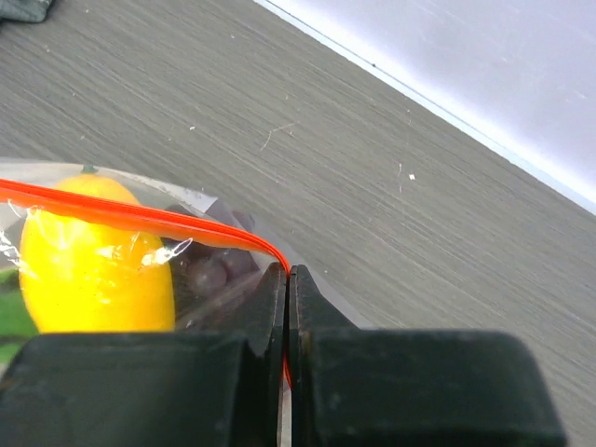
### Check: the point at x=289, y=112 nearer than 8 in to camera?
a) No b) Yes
a

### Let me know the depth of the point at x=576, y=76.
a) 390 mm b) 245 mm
a

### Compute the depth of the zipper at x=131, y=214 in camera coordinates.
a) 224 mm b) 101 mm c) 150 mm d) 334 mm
c

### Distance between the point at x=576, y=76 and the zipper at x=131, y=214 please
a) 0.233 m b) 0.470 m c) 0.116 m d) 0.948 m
b

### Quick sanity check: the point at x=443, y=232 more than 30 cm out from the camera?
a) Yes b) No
a

